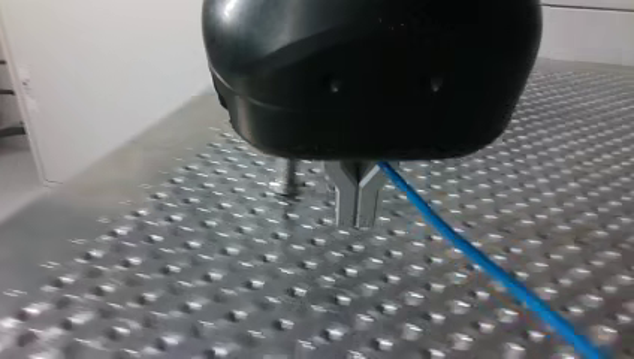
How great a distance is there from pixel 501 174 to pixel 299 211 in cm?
15.0

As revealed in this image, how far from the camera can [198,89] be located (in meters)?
1.274

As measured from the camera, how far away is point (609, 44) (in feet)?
3.300

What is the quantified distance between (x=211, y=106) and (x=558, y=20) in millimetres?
918

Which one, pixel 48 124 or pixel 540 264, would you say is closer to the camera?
pixel 540 264

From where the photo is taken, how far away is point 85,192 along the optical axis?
0.267 m

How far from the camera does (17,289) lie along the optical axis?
194mm

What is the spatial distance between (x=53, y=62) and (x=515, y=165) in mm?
1421

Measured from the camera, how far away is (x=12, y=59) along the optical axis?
4.485ft

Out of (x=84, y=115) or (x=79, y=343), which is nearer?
(x=79, y=343)

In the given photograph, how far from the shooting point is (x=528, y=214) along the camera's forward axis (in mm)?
270

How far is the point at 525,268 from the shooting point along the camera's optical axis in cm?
22.5

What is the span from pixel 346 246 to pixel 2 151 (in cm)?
200.5

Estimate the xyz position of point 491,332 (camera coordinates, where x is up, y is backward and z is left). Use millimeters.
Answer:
(-57, -187, -69)

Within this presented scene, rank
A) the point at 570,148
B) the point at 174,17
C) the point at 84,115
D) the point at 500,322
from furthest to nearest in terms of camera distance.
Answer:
1. the point at 84,115
2. the point at 174,17
3. the point at 570,148
4. the point at 500,322

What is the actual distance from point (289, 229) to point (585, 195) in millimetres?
195

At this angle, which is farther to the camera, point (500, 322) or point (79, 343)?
point (500, 322)

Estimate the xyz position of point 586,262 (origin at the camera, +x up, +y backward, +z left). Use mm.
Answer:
(-35, -234, -136)

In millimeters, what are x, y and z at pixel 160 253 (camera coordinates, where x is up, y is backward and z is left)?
(-29, -220, 78)

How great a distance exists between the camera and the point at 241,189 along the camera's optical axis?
280mm

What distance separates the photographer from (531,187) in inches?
11.85

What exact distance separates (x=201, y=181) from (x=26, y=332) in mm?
132

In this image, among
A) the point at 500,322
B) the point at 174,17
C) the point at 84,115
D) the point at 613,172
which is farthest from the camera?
the point at 84,115
